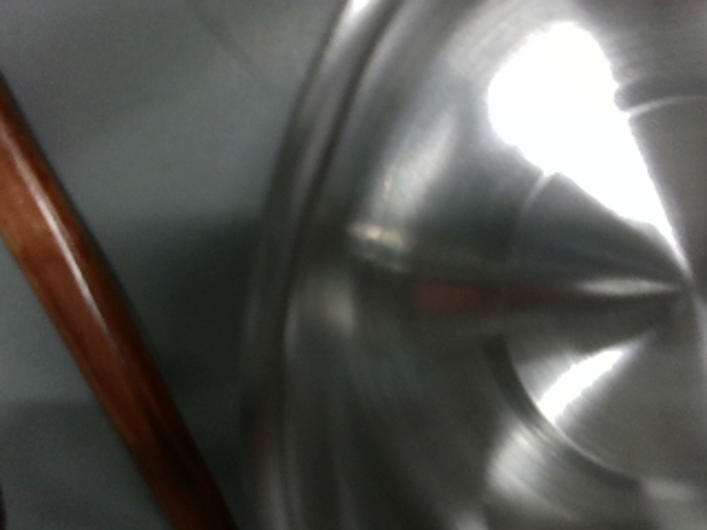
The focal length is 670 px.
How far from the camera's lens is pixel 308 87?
10.2cm

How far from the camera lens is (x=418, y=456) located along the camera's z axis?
109 millimetres

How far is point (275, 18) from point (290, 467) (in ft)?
0.229

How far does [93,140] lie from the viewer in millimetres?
103

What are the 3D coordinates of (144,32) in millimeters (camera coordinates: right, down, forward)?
(-33, -35, 101)

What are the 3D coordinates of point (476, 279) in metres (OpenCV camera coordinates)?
(0.017, 0.002, 0.106)

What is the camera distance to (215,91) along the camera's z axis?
0.336 feet

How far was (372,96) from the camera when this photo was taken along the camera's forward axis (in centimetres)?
10.2

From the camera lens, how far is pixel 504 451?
0.109 meters

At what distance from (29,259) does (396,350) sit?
0.056 m

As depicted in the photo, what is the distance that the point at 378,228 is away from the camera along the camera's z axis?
105 millimetres

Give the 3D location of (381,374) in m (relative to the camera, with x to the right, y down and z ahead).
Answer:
(0.003, 0.018, 0.108)

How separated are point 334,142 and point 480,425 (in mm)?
50

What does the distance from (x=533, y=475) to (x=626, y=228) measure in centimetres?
4.2

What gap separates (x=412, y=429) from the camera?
0.358 ft

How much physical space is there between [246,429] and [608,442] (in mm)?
58

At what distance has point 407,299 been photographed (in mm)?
106

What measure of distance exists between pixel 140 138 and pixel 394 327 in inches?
1.92
